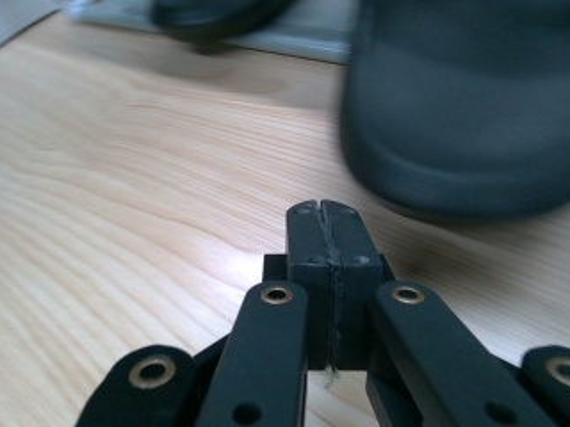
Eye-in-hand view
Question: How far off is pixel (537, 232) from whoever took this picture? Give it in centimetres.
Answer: about 13.3 cm

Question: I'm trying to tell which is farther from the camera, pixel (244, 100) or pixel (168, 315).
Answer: pixel (244, 100)

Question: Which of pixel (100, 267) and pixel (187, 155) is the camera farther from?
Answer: pixel (187, 155)

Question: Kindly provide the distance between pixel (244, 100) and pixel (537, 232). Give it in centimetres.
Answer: about 15.5 cm

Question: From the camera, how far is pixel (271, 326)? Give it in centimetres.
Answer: about 6.4 cm

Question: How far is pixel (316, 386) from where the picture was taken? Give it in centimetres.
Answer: about 11.5 cm

